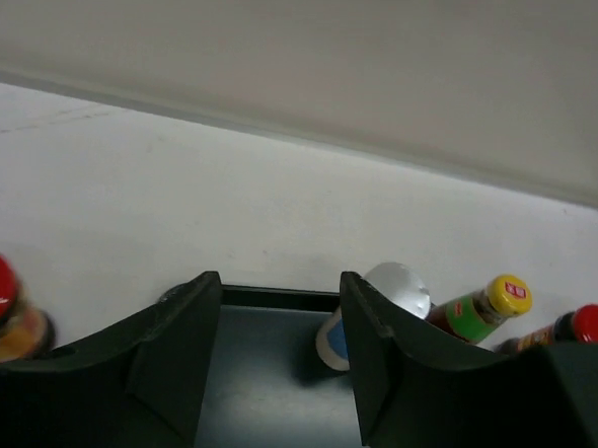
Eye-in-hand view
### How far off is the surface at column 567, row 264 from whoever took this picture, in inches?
Its depth is about 24.2 inches.

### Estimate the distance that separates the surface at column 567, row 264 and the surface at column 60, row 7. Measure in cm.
Somewhere around 79.1 centimeters.

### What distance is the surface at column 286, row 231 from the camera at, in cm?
Somewhere near 51.1 centimeters.

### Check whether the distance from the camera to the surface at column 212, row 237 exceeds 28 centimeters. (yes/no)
yes

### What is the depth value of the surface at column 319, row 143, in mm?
About 619 millimeters.

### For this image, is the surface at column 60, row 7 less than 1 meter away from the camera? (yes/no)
yes

